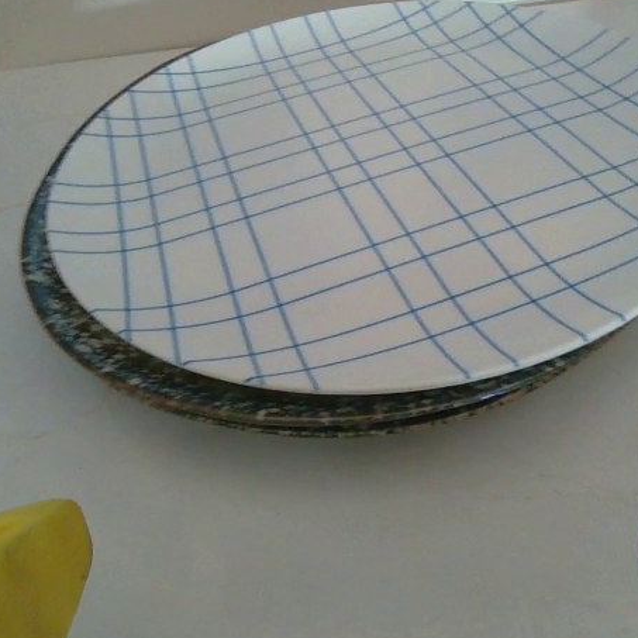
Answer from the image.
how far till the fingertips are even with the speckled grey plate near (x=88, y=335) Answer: 8.9 centimetres
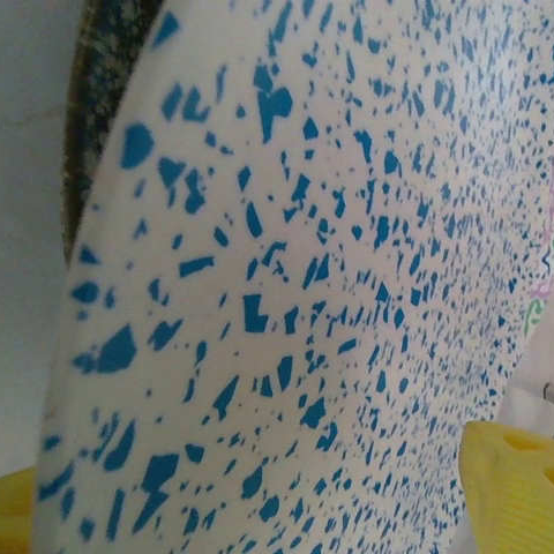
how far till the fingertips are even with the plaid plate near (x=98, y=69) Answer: 1.5 centimetres
